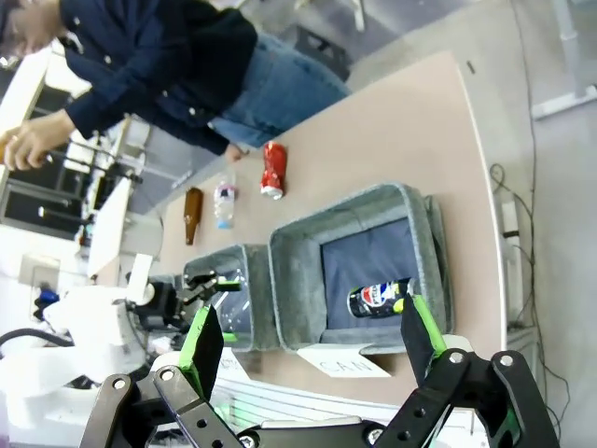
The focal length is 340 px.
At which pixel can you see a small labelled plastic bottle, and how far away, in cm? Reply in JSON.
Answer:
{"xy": [225, 203], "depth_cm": 91.1}

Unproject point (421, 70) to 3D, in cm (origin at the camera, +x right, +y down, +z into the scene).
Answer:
(22.9, -30.1, 56.1)

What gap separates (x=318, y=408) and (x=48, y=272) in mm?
5660

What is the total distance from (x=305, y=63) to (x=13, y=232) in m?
5.800

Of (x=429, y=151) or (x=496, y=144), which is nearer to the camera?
(x=429, y=151)

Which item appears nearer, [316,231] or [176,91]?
[316,231]

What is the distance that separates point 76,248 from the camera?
496.2cm

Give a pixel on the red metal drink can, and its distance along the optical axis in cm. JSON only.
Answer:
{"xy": [271, 171], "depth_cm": 76.9}

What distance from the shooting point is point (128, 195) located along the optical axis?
6.775 feet

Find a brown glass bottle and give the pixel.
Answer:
[192, 215]

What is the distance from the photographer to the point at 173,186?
3631 mm

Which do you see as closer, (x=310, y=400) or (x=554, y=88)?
(x=310, y=400)

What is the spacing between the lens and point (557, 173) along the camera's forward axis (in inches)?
41.57

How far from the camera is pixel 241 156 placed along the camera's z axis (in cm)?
110.5

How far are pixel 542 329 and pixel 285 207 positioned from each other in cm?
104.7

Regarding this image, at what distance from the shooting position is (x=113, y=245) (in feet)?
6.644

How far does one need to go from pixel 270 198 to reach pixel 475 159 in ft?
1.617

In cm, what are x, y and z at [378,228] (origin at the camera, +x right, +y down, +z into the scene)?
(13.4, -0.6, 56.3)

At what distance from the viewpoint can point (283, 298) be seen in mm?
599

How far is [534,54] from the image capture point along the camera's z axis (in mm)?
1150
